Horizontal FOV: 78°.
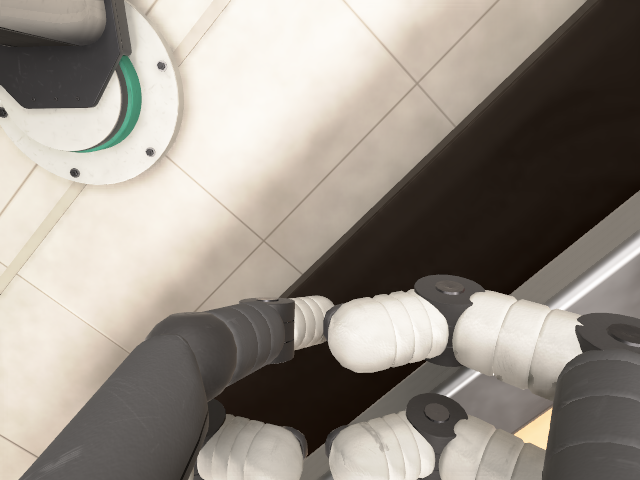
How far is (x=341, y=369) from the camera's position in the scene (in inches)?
40.31

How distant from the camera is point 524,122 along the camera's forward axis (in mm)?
823

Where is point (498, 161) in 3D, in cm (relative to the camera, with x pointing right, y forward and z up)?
(38.4, 85.0, 16.9)

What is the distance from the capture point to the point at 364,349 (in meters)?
0.081

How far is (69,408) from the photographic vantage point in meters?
1.368

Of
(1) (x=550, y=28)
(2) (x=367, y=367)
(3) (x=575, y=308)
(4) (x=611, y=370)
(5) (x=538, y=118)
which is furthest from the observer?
(1) (x=550, y=28)

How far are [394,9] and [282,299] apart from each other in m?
1.055

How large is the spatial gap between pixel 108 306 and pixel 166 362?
4.420 ft

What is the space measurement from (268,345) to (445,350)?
42 mm

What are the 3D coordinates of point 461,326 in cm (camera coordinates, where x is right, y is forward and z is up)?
(3.0, 8.5, -1.9)

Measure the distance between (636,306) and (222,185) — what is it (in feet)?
3.353

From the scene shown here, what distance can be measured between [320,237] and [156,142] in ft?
1.681

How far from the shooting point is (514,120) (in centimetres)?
82.2

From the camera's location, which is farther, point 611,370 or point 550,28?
point 550,28

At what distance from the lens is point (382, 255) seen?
920 millimetres

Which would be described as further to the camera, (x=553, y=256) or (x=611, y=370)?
(x=553, y=256)

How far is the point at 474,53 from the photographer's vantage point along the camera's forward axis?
1007 mm

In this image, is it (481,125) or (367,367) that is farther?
(481,125)

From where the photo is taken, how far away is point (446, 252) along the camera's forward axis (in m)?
0.918

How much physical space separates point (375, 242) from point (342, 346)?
835 mm

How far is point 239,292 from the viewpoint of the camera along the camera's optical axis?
4.021 feet

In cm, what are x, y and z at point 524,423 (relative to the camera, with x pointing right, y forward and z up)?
(12.5, 24.1, -11.2)

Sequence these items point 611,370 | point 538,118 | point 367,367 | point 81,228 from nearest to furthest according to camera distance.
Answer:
1. point 611,370
2. point 367,367
3. point 538,118
4. point 81,228
